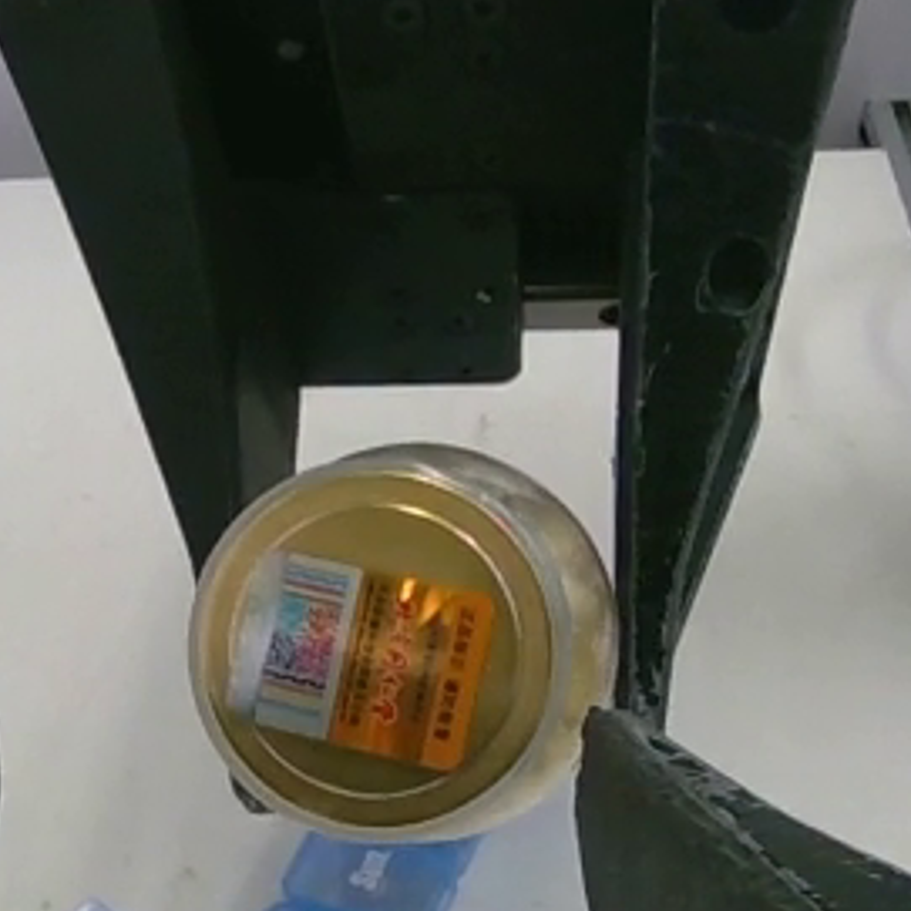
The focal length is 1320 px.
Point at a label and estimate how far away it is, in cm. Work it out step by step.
Location: (378, 657)
Edges: (269, 640), (476, 685)
Size in pixels = sqrt((476 - 269)^2 + (685 - 640)^2) = 212 px
Actual size: about 2.2 cm
Distance from the camera = focal length * actual size / size in pixels = 1320 * 2.2 / 212 = 13.7 cm
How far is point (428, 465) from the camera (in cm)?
13.8
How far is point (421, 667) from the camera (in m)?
0.135
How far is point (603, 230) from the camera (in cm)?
19.6
